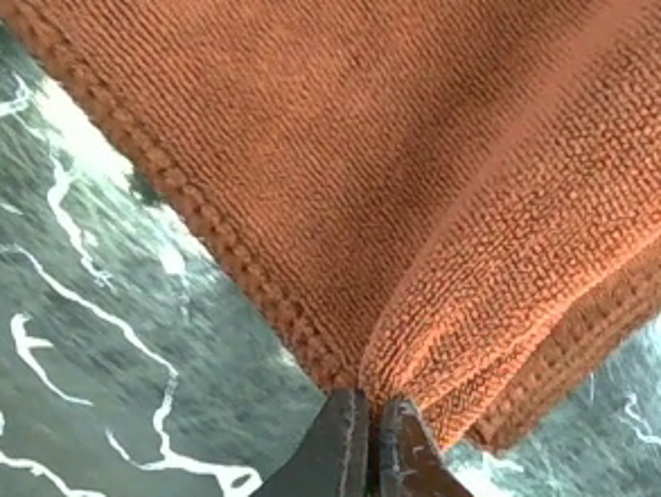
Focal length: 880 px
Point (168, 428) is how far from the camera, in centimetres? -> Around 22.2 cm.
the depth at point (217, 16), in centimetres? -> Estimated at 16.4 cm.
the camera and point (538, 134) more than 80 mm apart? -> Yes
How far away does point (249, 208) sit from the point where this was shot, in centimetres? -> Roughly 16.2 cm.
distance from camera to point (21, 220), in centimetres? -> Estimated at 19.5 cm.
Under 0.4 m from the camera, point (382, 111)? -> Yes
